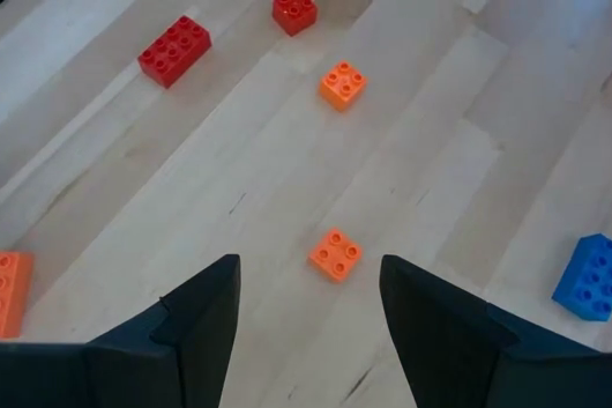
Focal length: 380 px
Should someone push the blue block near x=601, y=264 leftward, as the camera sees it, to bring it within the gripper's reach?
yes
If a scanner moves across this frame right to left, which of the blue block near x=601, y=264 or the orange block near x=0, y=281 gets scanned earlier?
the blue block
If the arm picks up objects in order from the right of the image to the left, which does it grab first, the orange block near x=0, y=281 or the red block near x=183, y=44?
the red block
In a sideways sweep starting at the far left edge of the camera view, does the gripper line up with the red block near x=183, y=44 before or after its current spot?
before
